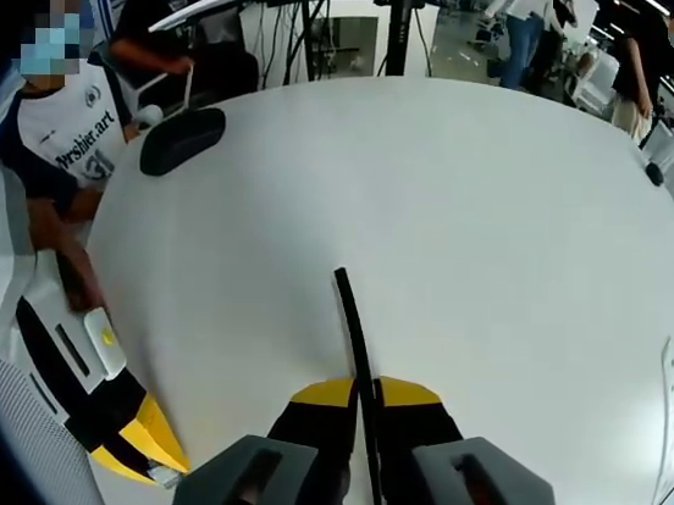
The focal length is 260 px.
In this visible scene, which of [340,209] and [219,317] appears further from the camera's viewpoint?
[340,209]

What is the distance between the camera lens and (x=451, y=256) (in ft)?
0.503

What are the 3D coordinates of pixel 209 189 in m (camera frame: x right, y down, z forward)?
(-0.104, -0.050, 0.187)

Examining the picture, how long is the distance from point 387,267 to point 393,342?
44mm

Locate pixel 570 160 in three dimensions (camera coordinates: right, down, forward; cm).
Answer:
(29.2, -11.9, 21.1)

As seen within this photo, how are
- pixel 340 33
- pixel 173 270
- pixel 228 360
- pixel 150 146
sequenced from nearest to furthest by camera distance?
pixel 228 360 → pixel 173 270 → pixel 150 146 → pixel 340 33

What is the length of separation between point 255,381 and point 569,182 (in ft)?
1.117

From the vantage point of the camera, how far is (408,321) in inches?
5.33

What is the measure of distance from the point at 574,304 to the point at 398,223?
0.502ft

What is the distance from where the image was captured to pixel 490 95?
26.9cm

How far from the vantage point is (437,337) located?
0.130 metres

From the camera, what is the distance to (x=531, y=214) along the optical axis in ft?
0.555

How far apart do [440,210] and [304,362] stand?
13.3 cm

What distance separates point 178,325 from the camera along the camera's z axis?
136mm

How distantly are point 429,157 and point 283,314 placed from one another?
0.545 feet

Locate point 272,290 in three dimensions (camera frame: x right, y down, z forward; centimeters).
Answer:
(-3.7, 2.2, 14.6)

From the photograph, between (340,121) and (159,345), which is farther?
(340,121)

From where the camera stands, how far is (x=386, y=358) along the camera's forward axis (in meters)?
0.127

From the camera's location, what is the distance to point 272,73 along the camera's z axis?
1241 millimetres

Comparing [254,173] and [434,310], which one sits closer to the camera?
[434,310]

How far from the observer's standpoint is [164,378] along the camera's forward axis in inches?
4.70

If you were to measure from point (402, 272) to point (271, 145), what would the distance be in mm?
155

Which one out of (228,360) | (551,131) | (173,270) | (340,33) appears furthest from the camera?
(340,33)
